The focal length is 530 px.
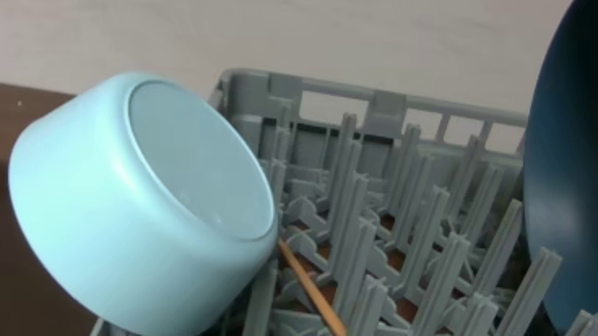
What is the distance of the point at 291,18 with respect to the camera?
56.3 centimetres

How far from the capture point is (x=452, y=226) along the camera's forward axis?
1.525 feet

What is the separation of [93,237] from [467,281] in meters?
0.31

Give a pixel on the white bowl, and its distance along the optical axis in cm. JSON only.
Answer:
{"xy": [148, 206], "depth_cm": 17.6}

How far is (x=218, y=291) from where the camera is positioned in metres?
0.20

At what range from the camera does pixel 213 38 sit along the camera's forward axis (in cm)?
57.4

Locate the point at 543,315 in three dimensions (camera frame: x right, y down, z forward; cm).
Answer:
(14.6, 8.9, 31.6)

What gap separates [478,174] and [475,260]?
0.293 ft

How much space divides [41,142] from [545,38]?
20.80 inches

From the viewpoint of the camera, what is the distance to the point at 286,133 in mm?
475

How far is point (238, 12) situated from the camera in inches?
22.12

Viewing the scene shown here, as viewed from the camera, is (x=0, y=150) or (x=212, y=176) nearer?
(x=212, y=176)

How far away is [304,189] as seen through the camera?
0.47 metres

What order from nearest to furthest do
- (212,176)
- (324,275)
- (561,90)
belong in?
(212,176)
(561,90)
(324,275)

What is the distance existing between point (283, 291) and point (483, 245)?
192 mm

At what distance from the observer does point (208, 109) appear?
249 mm

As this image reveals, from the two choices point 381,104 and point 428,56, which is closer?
point 381,104

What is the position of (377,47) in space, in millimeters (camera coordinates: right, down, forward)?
(83, -127, 575)
